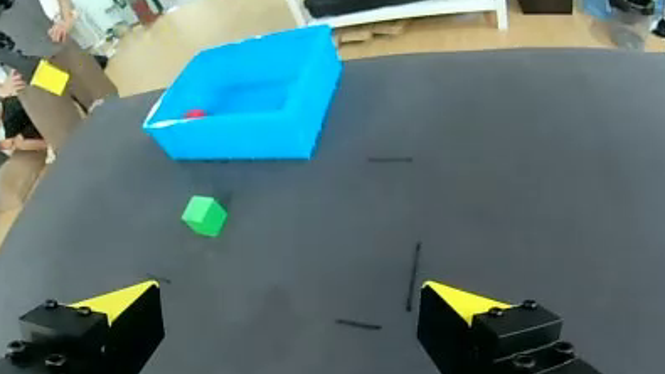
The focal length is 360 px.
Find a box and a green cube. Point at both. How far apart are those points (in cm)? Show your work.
Box: pixel (239, 142), depth ≈ 39.6 cm
Green cube: pixel (206, 214), depth ≈ 35.2 cm
Gap across the image ≈ 8.1 cm
Depth gap = 39.6 - 35.2 = 4.4 cm
Straight-line distance = √(gap across the image² + depth gap²) = √(8.1² + 4.4²) = 9.2 cm
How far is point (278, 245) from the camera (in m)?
0.329
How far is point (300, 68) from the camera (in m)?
0.483
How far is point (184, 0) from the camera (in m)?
3.906
